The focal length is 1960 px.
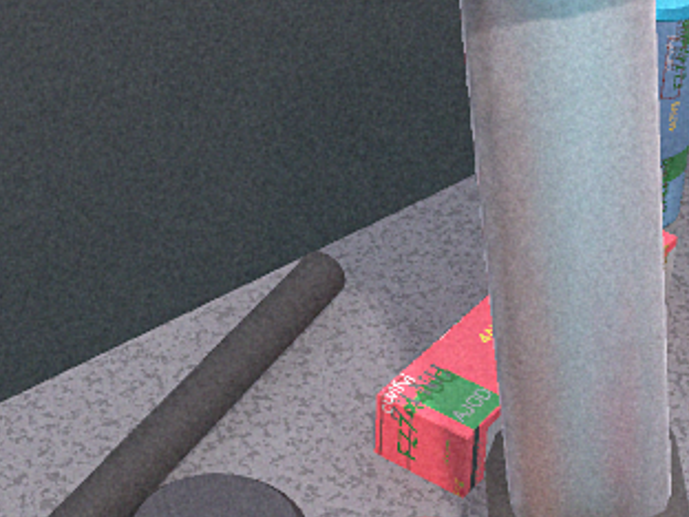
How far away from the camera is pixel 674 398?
0.91 meters

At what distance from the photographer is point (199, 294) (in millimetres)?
1428

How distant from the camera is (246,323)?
912 millimetres

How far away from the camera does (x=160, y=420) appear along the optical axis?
2.809 ft

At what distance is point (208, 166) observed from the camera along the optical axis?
136.8 centimetres

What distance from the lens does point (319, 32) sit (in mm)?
1375
